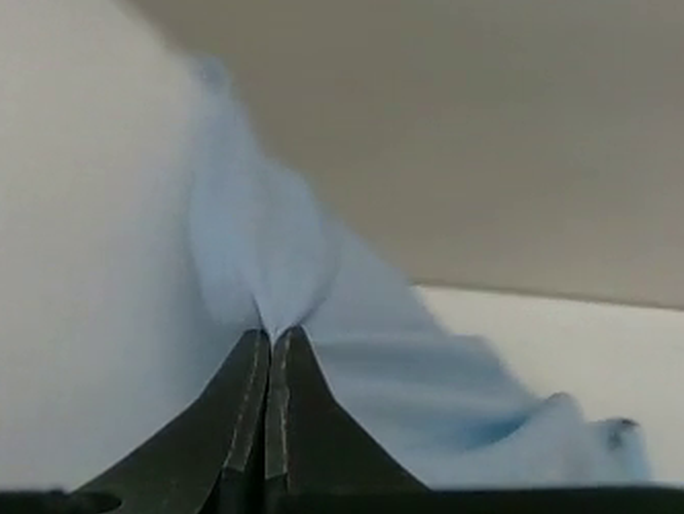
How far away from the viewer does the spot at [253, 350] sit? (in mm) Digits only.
129
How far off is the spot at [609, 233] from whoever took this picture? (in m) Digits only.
0.628
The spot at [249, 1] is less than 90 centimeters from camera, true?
Yes
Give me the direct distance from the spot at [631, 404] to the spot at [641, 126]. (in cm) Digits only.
24.7
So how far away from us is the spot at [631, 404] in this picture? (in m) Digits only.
0.671
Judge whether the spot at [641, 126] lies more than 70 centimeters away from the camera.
No
